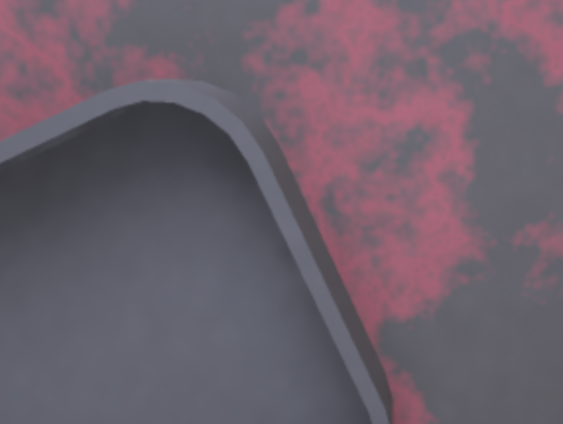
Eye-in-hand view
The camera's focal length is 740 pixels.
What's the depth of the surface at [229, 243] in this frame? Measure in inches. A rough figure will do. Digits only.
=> 8
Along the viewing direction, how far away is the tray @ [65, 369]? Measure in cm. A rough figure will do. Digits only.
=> 22
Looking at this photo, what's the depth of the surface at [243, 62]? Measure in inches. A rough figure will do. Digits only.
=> 8
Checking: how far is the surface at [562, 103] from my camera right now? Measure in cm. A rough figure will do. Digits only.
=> 19
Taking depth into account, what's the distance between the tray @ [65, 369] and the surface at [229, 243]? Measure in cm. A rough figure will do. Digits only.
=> 6
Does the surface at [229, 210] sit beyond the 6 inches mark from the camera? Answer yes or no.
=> yes
